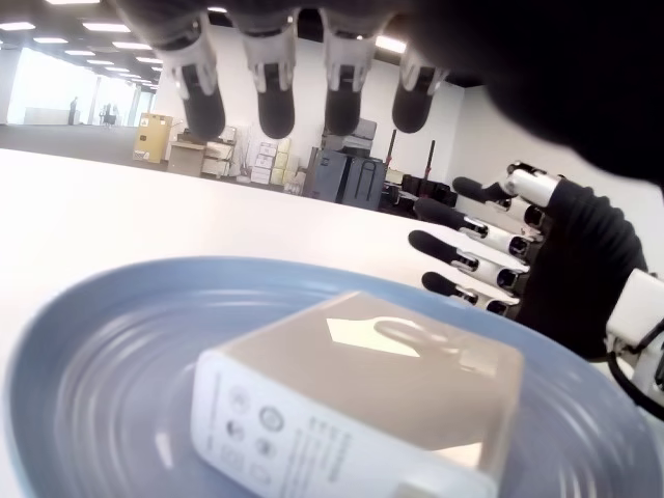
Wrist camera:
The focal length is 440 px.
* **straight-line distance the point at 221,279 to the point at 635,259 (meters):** 0.190
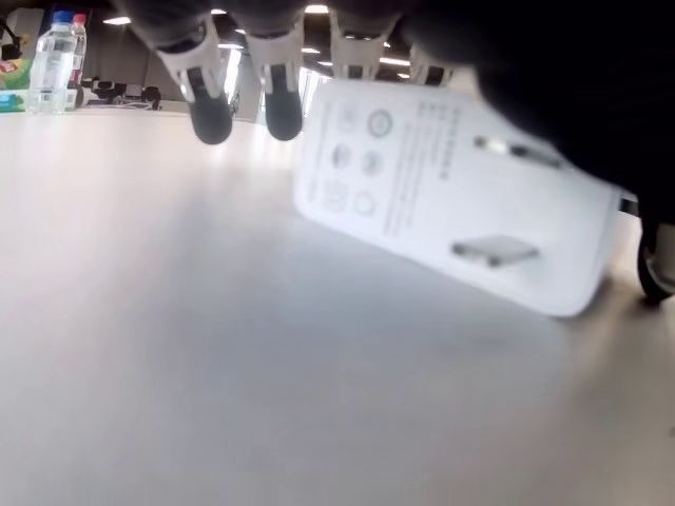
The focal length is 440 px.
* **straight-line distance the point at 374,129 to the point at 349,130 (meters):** 0.005
